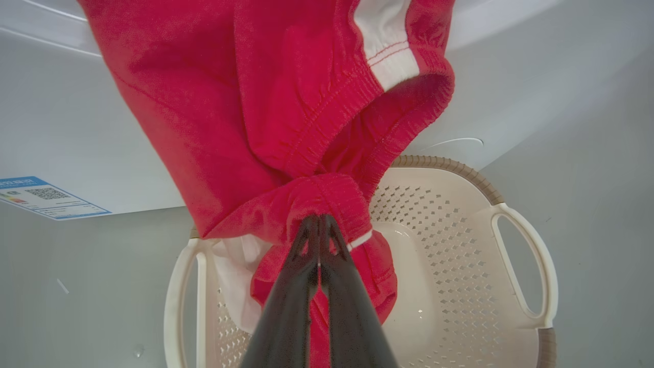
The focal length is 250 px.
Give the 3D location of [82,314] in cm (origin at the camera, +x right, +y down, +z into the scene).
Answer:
(-30.9, 15.3, 30.4)

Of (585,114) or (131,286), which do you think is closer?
(585,114)

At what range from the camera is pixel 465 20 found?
15.9cm

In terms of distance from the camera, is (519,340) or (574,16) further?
(519,340)

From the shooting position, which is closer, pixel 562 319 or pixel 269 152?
pixel 269 152

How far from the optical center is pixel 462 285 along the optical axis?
0.939 feet

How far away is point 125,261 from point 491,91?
466mm

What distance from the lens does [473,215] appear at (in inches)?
10.79

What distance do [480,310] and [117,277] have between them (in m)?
0.45

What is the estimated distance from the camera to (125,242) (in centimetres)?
34.3

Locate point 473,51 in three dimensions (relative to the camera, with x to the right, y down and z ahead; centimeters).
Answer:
(10.6, -10.3, 17.6)

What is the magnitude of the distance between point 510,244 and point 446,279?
250 mm

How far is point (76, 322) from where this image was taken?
300mm

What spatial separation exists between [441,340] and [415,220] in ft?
0.49

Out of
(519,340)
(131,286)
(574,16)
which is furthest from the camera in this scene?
(131,286)

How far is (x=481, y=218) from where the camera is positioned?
10.46 inches

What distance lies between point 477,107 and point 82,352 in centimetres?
51.9

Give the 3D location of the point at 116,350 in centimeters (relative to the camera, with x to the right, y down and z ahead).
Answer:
(-25.8, 19.4, 29.7)

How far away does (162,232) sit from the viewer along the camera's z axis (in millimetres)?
357

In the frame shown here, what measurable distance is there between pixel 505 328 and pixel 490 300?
2.9 centimetres

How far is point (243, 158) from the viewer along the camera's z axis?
15.4 cm

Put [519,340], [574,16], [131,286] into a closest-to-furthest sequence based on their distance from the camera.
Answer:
[574,16]
[519,340]
[131,286]

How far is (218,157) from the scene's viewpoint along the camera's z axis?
5.87 inches
